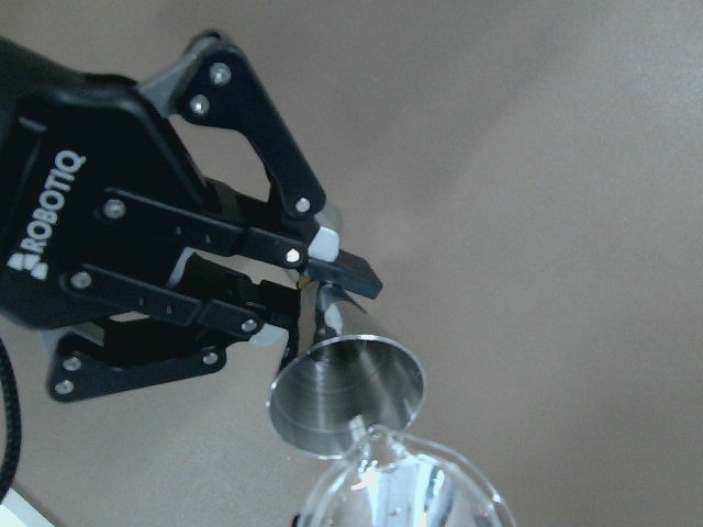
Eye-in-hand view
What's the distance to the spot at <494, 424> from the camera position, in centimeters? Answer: Roughly 35.2 cm.
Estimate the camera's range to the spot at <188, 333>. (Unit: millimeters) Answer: Its depth is about 172 mm.
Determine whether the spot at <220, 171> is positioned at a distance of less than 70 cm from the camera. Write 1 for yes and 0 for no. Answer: 1
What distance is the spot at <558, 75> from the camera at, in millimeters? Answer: The spot at <558, 75> sits about 300 mm away.
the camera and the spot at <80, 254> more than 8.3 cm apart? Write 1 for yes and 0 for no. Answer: 1
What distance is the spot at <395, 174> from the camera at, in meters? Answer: 0.317 m.
